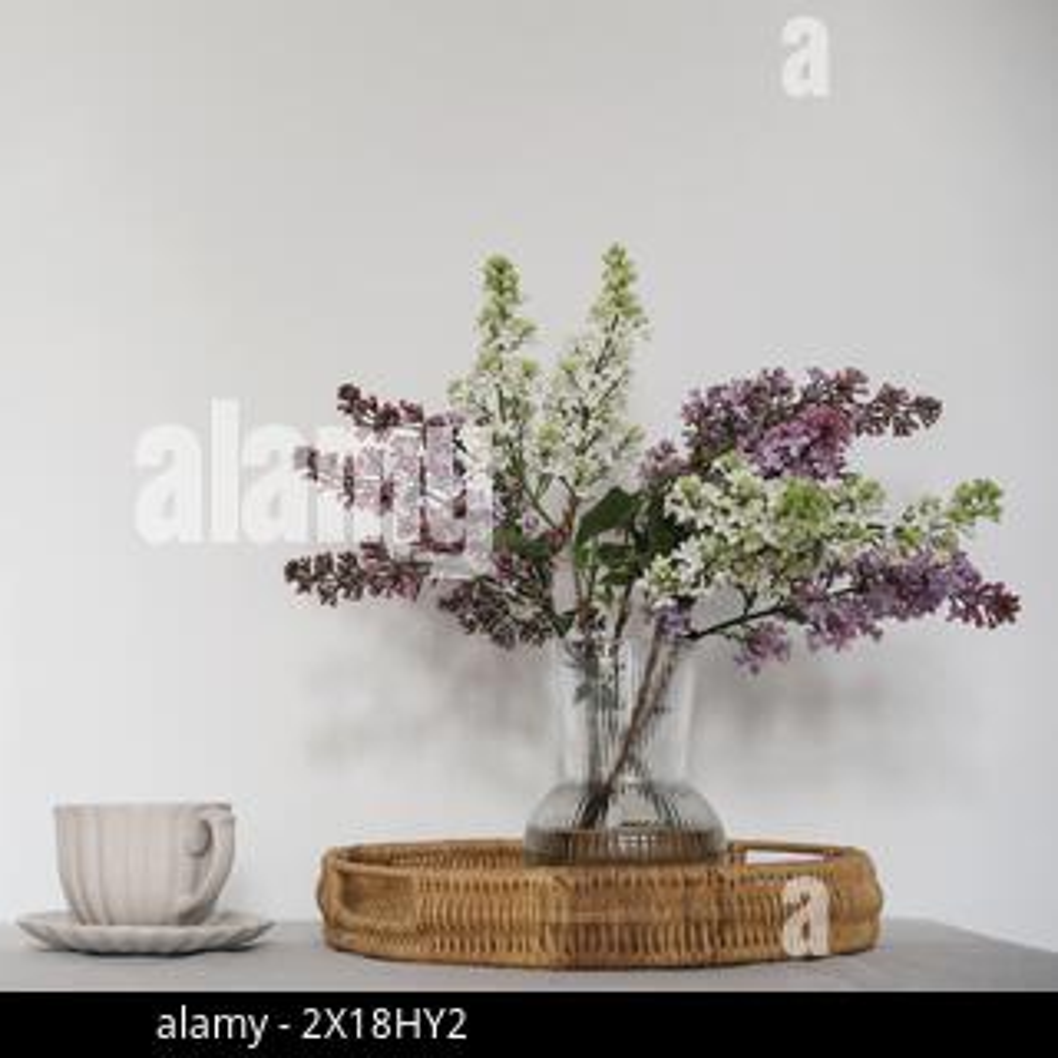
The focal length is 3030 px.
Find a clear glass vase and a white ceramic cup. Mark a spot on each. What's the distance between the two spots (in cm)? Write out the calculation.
Clear glass vase: pixel (626, 762), depth ≈ 184.6 cm
White ceramic cup: pixel (143, 861), depth ≈ 186.7 cm
Offset in the image plane ≈ 30.2 cm
Depth offset = 186.7 − 184.6 = 2.1 cm
Distance = √(offset in the image plane² + depth offset²) = √(30.2² + 2.1²) = 30.3 cm
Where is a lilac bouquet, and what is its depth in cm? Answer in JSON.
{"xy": [656, 507], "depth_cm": 187.0}
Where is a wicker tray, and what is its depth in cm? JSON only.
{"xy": [596, 907], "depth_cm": 176.4}
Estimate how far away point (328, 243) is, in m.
2.124
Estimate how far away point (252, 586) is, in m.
2.090
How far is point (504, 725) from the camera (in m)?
2.083
